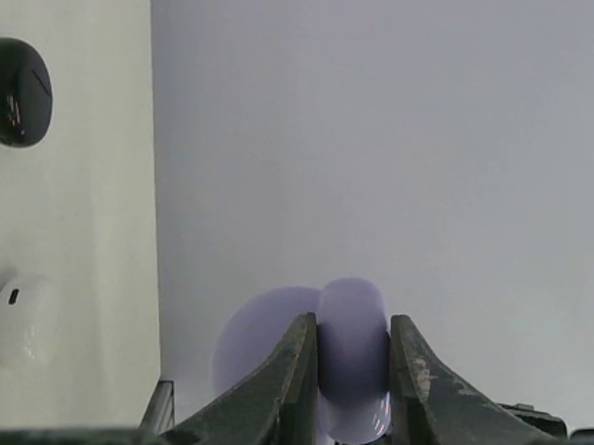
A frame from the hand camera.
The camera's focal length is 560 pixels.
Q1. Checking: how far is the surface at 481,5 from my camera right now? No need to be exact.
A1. 71 cm.

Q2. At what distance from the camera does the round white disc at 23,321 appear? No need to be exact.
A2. 28 cm.

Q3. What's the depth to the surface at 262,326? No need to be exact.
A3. 16 cm.

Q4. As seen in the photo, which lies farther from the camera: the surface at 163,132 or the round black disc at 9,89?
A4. The surface at 163,132.

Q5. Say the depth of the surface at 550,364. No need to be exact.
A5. 82 cm.

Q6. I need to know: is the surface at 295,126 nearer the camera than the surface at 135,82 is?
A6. No.

